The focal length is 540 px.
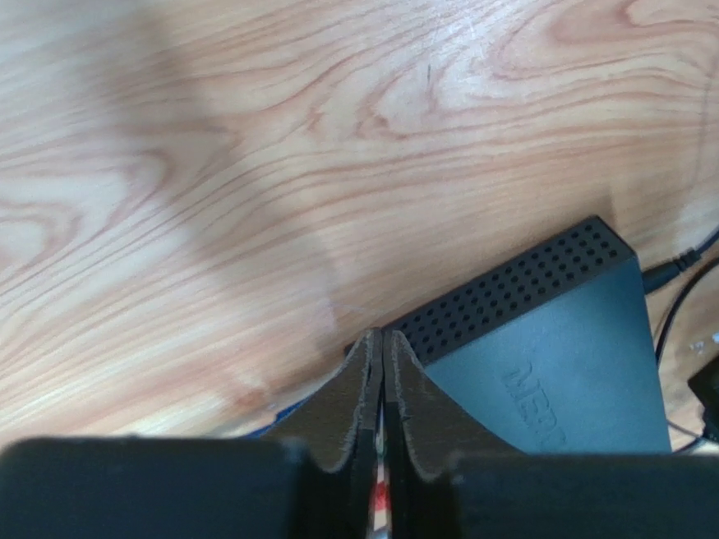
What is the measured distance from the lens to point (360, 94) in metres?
0.137

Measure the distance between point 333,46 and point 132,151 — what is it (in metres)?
0.056

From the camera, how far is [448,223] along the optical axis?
0.551 ft

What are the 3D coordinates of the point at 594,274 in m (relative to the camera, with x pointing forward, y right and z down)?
(0.161, 0.073, 0.001)

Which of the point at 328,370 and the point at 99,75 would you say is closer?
the point at 99,75

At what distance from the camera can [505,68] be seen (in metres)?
0.141

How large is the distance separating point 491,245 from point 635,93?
62 mm

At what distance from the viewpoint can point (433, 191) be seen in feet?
0.524

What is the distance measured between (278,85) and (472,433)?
9.6cm

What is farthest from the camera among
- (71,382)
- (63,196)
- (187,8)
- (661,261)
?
(661,261)

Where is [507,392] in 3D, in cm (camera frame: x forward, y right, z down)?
(18.7, 5.3, 4.4)

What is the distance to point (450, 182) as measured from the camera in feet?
0.522

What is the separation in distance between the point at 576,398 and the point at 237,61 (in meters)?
0.164

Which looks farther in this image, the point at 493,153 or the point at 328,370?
the point at 328,370

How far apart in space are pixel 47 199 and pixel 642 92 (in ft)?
0.547

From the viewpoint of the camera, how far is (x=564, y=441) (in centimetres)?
21.5

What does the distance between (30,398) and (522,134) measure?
175 mm

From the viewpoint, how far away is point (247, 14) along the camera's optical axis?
0.121m

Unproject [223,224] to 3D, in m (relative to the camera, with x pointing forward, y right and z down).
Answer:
(0.152, -0.038, -0.013)

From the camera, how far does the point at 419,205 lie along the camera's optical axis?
162 mm

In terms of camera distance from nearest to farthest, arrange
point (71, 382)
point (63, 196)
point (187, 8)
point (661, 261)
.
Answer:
1. point (187, 8)
2. point (63, 196)
3. point (71, 382)
4. point (661, 261)

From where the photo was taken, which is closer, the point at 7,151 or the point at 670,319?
the point at 7,151

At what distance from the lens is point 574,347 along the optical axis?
0.585 feet
